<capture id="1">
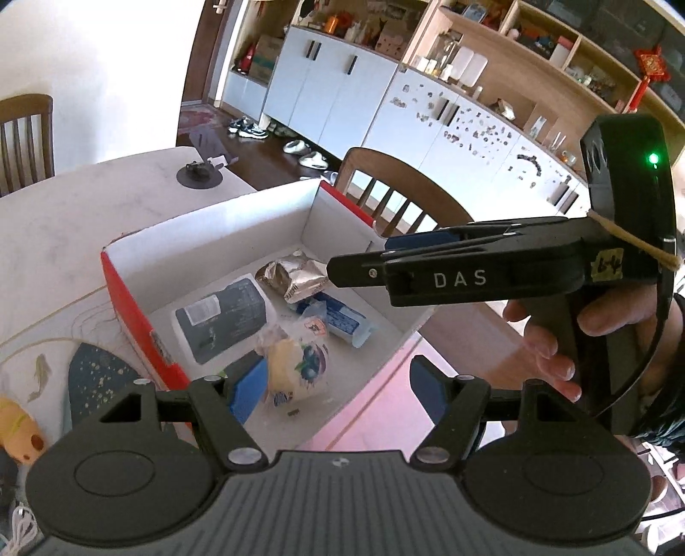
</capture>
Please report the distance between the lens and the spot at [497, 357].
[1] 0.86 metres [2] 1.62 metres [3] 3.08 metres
2
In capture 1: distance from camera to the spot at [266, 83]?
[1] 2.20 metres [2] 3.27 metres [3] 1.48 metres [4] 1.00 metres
1
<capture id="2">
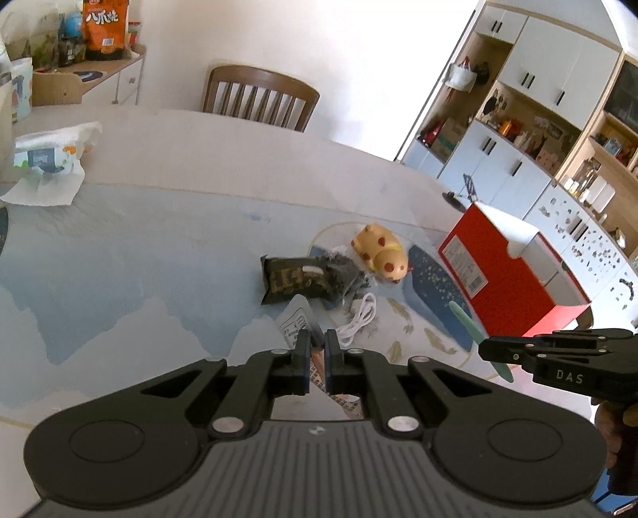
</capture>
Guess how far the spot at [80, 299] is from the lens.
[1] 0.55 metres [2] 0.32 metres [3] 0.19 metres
3
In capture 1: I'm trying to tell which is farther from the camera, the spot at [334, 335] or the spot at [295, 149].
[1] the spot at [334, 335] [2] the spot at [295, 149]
2
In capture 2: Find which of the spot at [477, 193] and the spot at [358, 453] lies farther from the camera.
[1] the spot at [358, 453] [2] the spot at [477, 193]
2
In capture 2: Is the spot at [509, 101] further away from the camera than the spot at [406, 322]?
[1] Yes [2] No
1
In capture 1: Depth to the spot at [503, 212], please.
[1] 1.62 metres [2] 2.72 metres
1
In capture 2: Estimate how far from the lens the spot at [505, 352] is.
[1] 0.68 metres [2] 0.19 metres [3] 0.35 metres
2
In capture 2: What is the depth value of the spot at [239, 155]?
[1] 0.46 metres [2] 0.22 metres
1
